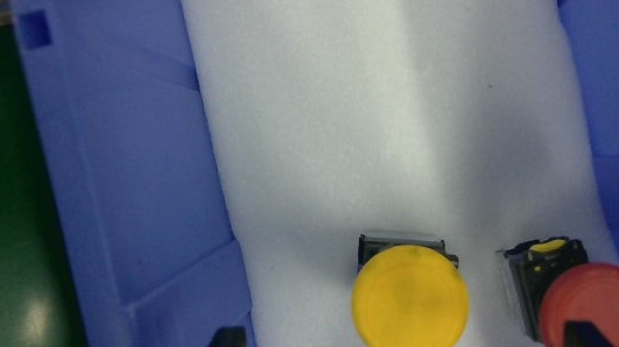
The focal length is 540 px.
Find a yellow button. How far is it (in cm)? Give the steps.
Pixel: (409, 299)
Endpoints: (352, 305), (468, 305)
Size in the image = 468 − 352 = 116 px
Physical size ≈ 3.9 cm
Distance from the camera = focal length × physical size / size in the image = 540 × 3.9 / 116 = 18.2 cm
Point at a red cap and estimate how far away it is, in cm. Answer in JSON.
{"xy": [604, 294], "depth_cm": 18.0}
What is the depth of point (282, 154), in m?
0.261
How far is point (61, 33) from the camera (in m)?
0.154
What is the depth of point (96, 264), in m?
0.150
